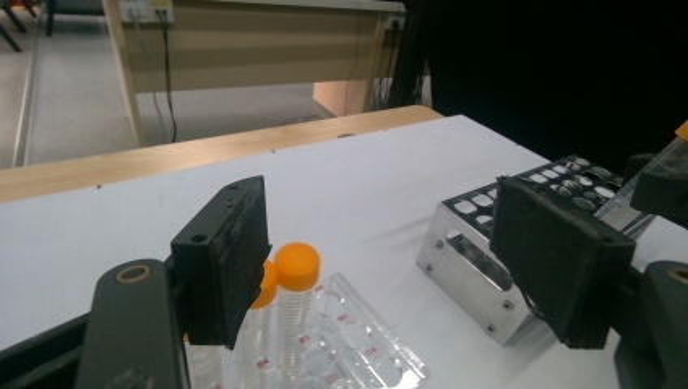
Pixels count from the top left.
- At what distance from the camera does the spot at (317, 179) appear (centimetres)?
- 42.8cm.
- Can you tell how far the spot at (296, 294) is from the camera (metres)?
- 0.158m.
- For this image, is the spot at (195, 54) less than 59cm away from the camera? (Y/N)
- N.
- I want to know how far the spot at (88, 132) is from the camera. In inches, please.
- 68.8in.
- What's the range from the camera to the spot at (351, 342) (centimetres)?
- 18.5cm.
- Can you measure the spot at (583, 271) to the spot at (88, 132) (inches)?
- 85.1in.
